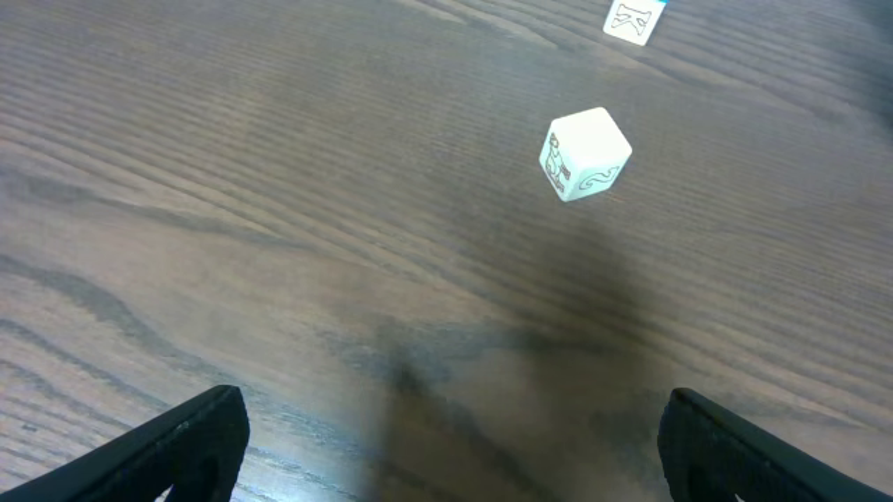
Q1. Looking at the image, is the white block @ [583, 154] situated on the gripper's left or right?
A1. Right

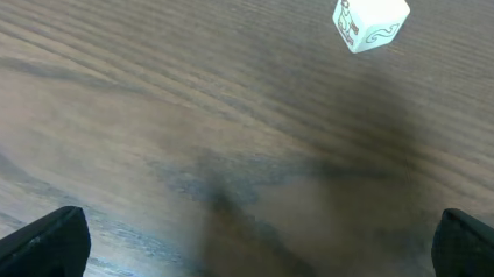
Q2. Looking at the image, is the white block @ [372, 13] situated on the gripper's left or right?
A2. Right

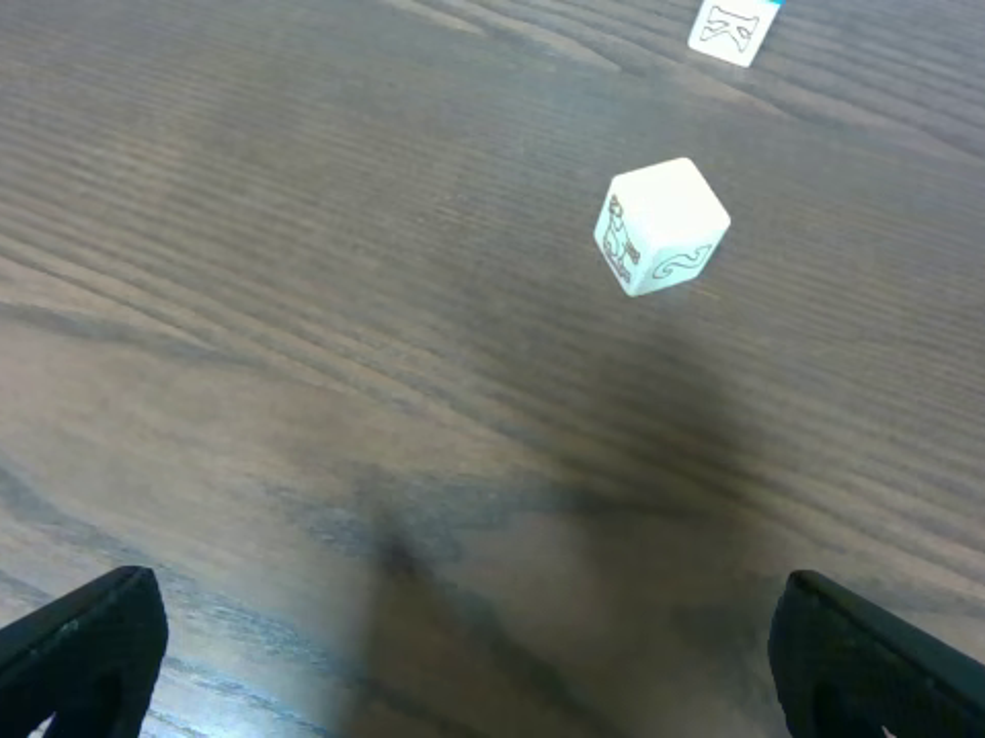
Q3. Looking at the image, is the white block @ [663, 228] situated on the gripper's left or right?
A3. Right

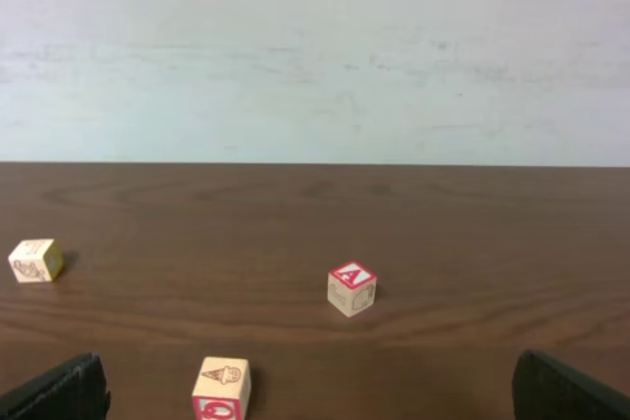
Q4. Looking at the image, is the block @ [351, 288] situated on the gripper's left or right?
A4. Right

